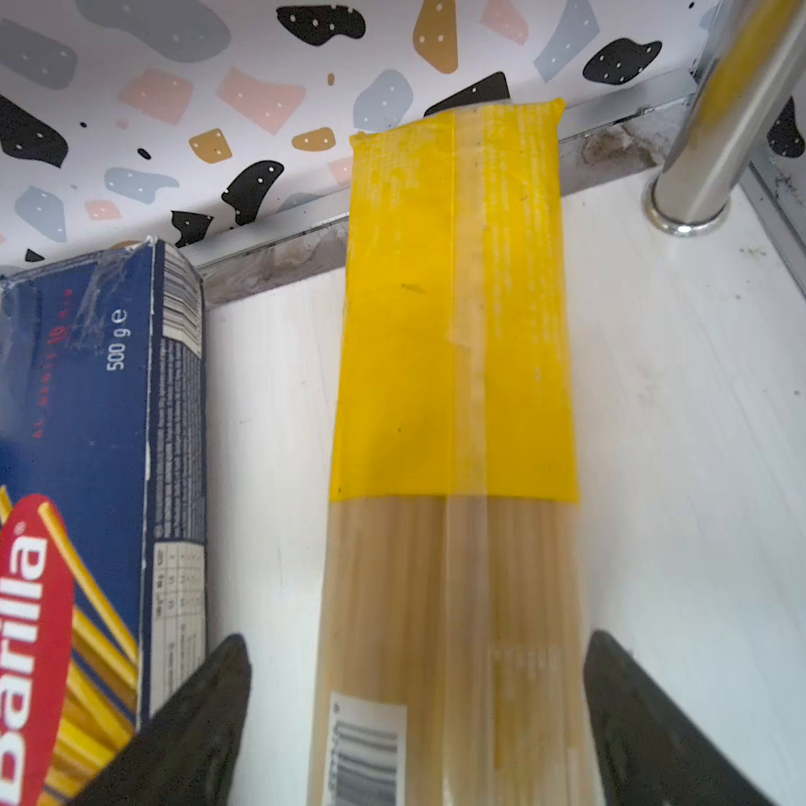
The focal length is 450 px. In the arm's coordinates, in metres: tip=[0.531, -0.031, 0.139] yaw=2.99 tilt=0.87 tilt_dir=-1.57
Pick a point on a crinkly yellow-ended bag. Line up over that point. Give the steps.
Crinkly yellow-ended bag: pixel (452, 717)
Where the gripper would land: (436, 648)
Offset right in the picture ≈ 0.003 m
Offset up in the picture ≈ -0.014 m
Picture right, in the arm's axes = (cos(yaw), sin(yaw)) = (cos(2.99), sin(2.99)) = (-0.989, 0.151)
Picture up, in the arm's axes = (-sin(yaw), cos(yaw)) = (-0.151, -0.989)
Move = offset right * picture right + offset up * picture up = 0.003 * (-0.989, 0.151) + (-0.014) * (-0.151, -0.989) = (-0.001, 0.014) m
Target = tip + move = (0.531, -0.031) + (-0.001, 0.014) = (0.530, -0.017) m
Distance to move = sqrt((-0.001)^2 + 0.014^2) = 0.014 m
Lined up before the move (within 0.02 m)? 0.014 < 0.02, so yes
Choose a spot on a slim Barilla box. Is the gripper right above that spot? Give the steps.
Slim Barilla box: pixel (76, 622)
Where the gripper would land: (436, 648)
Offset right in the picture ≈ -0.099 m
Offset up in the picture ≈ 0.005 m
Picture right, in the arm's axes = (cos(yaw), sin(yaw)) = (cos(2.99), sin(2.99)) = (-0.989, 0.151)
Picture up, in the arm's axes = (-sin(yaw), cos(yaw)) = (-0.151, -0.989)
Move = offset right * picture right + offset up * picture up = -0.099 * (-0.989, 0.151) + 0.005 * (-0.151, -0.989) = (0.097, -0.020) m
Target = tip + move = (0.531, -0.031) + (0.097, -0.020) = (0.628, -0.051) m
Distance to move = sqrt(0.097^2 + (-0.020)^2) = 0.099 m
Lined up (within 0.02 m)? 0.099 >= 0.02, so no
